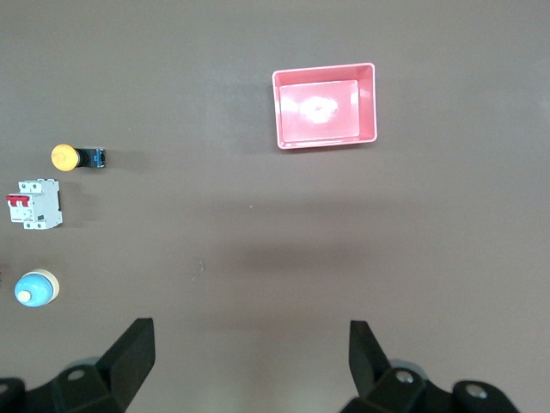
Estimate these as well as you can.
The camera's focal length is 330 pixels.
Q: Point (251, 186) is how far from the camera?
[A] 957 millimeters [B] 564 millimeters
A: [B]
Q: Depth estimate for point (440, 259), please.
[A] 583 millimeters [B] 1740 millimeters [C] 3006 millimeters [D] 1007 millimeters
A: [A]
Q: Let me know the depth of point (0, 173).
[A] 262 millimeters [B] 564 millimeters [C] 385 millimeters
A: [B]
